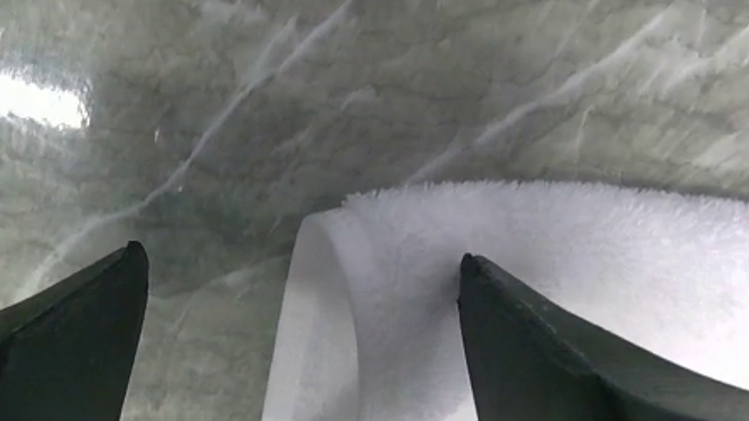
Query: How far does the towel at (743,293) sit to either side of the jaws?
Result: Estimate: 116 mm right.
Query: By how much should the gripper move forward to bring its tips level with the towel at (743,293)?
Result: Still 9 mm.
